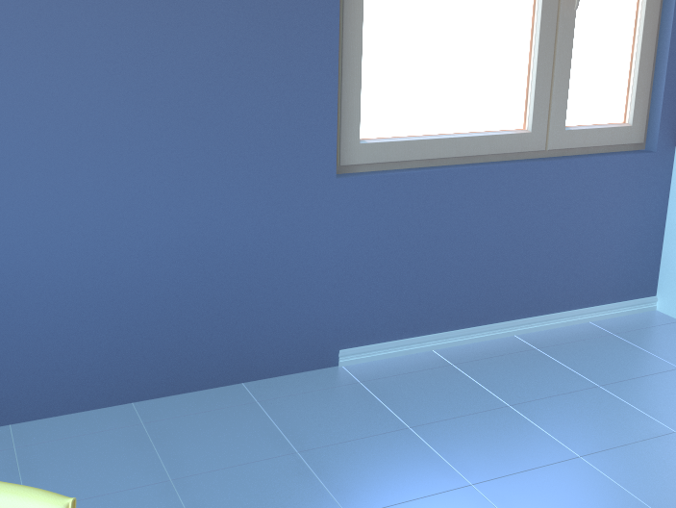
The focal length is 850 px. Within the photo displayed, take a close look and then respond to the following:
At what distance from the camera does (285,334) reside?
3.04 m

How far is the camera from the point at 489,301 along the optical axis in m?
3.41

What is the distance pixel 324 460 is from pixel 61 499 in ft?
4.89

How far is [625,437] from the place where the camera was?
2.73 meters

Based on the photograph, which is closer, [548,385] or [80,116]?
[80,116]

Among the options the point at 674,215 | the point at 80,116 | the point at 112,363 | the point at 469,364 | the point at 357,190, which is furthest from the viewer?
the point at 674,215

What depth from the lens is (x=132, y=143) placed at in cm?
262

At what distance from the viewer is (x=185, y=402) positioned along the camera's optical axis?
2875 millimetres

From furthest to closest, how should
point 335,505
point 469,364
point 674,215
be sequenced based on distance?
point 674,215 → point 469,364 → point 335,505

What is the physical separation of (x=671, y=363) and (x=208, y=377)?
1745 mm

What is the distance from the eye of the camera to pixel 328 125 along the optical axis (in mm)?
2885

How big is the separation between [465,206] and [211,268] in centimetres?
101

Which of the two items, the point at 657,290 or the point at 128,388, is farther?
the point at 657,290

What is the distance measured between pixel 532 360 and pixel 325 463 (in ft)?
3.57

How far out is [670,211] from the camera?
367 centimetres

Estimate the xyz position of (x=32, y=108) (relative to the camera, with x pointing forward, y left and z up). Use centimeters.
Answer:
(246, 89, 43)

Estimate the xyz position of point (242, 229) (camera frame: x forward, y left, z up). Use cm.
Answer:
(286, 32, 8)

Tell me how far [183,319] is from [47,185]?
25.1 inches

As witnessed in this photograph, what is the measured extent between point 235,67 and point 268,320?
887 millimetres

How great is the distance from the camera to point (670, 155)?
3607 mm

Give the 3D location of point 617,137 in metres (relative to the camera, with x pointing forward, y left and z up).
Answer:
(3.51, -1.15, 0.48)

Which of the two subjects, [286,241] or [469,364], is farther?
[469,364]

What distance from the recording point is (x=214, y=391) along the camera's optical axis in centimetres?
296
